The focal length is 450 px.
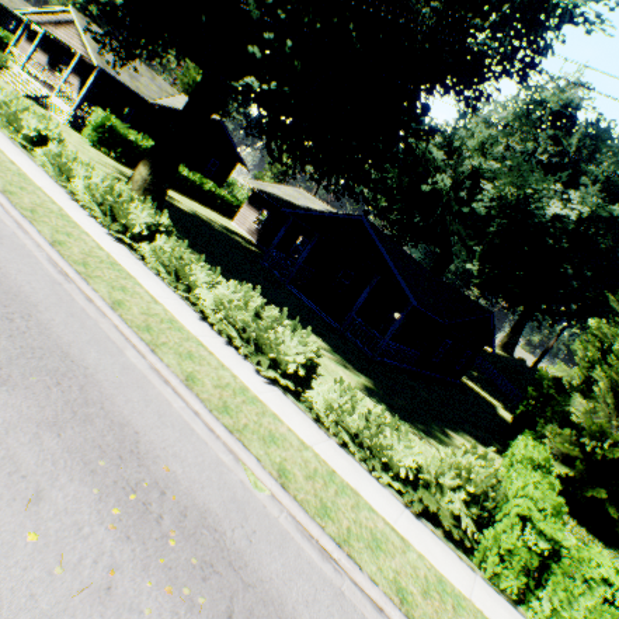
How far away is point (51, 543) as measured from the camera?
4.87m

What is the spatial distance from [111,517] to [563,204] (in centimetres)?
3376

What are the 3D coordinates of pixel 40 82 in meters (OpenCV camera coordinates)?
(-20.17, -17.38, 35.46)

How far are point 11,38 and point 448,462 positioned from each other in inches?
2147

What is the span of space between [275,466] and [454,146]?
35.6 metres

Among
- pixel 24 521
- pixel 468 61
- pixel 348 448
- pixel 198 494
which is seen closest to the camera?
pixel 24 521

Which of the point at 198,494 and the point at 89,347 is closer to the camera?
the point at 198,494

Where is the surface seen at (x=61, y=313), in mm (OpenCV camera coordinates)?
(-4551, 38, 8941)

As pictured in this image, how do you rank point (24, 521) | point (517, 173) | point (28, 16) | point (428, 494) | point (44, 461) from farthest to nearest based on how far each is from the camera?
1. point (28, 16)
2. point (517, 173)
3. point (428, 494)
4. point (44, 461)
5. point (24, 521)

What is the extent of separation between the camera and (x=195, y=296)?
1338 cm

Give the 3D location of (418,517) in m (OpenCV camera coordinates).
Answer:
(2.42, 4.44, 9.77)

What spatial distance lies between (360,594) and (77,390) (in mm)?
5128

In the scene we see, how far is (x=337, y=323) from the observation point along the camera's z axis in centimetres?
2517

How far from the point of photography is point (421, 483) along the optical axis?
1045cm

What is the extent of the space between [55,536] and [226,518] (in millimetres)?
2237

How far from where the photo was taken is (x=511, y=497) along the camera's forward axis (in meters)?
10.8

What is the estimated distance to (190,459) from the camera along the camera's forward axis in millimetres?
7288

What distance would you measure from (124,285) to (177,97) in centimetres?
3269

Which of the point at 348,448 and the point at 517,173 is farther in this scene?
the point at 517,173

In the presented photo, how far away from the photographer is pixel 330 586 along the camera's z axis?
657cm

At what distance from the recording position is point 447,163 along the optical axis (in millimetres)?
34401

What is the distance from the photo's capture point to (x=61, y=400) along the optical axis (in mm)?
6810
